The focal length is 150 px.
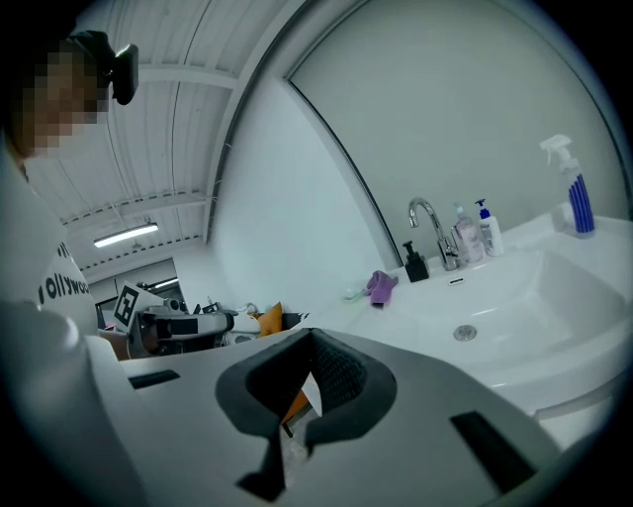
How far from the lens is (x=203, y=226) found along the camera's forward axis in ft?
9.717

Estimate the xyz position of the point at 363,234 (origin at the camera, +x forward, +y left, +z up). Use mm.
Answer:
(660, -232, 103)

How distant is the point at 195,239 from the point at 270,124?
12.248ft

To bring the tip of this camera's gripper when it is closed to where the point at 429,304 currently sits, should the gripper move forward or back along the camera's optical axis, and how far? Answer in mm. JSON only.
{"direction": "forward", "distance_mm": 242}

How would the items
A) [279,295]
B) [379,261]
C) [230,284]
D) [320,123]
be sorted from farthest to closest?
[230,284] > [279,295] > [320,123] > [379,261]

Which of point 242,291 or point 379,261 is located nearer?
point 379,261

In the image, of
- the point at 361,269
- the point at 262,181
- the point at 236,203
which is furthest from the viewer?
the point at 236,203

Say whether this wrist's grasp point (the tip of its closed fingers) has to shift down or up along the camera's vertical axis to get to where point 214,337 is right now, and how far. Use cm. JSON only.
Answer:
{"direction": "down", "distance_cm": 6.2}

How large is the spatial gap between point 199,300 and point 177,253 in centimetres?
131.4

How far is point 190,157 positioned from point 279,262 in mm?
1936

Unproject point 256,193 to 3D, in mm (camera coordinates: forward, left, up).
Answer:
(1237, 500, 565)

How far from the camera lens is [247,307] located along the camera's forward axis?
201.8 centimetres

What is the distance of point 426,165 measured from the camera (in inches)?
20.60

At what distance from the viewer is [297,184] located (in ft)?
2.855

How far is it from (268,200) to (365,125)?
854 millimetres

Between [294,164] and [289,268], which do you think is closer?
[294,164]

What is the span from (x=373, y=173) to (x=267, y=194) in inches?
31.60

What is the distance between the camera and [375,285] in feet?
1.853

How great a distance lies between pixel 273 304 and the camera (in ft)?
5.050

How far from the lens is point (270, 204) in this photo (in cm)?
112.4

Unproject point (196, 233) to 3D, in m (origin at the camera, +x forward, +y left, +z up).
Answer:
(3.216, 2.941, 0.597)

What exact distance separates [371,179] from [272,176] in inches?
27.94

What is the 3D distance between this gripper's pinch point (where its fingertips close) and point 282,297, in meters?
1.313

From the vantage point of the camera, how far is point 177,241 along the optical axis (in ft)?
9.889

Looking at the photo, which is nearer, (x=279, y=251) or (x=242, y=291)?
(x=279, y=251)

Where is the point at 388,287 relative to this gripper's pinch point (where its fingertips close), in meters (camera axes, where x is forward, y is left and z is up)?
(0.403, -0.284, -0.061)

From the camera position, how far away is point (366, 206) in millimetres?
707
